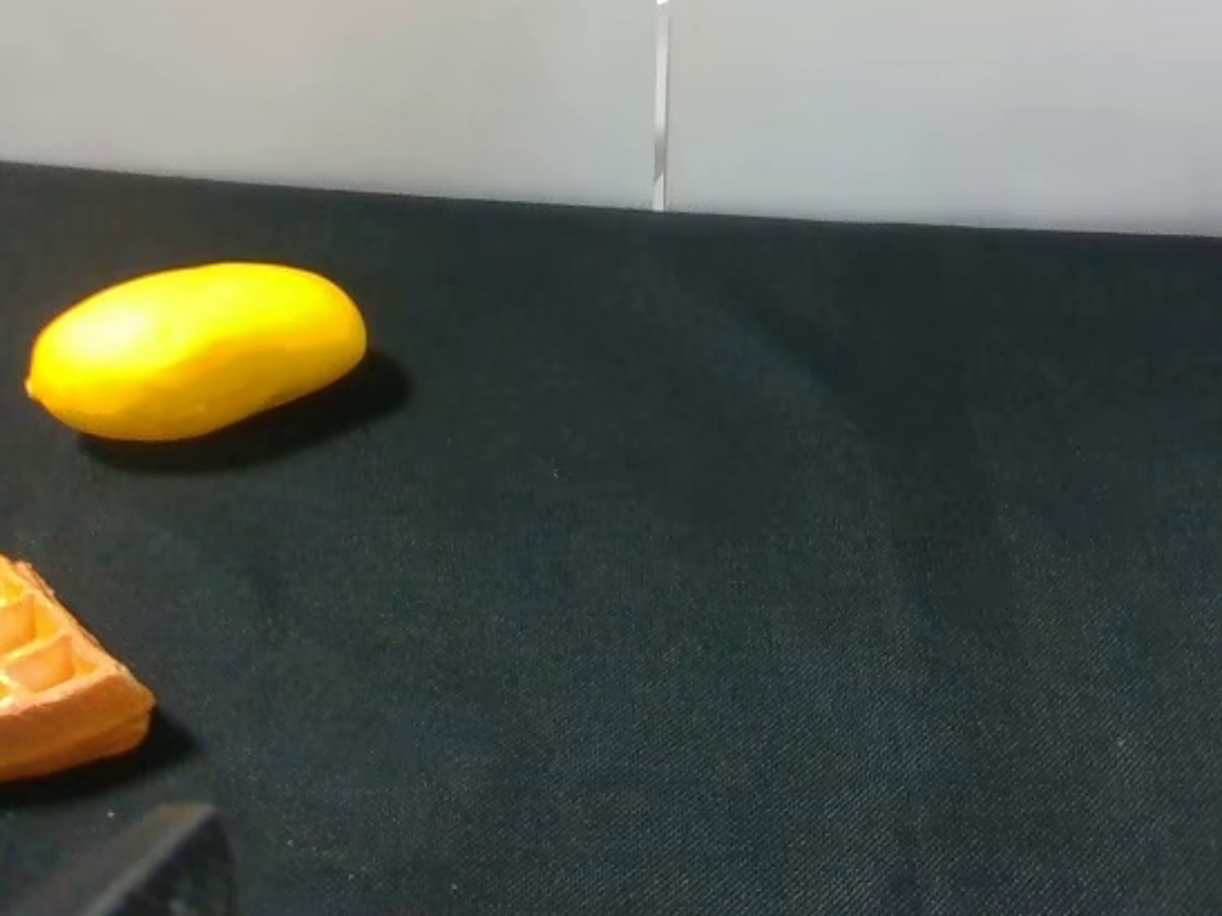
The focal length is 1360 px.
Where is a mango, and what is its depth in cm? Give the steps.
Position in the image: (186, 351)
Opposite edges: (174, 271), (214, 429)
Span in the image = √((214 − 174)² + (429 − 271)²) = 163 px
Real span ≈ 5.6 cm
Distance = focal length × real span ÷ span in the image = 1360 × 5.6 ÷ 163 = 46.7 cm
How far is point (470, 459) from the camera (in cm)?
49.6
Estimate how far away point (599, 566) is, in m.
0.461
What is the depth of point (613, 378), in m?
0.535
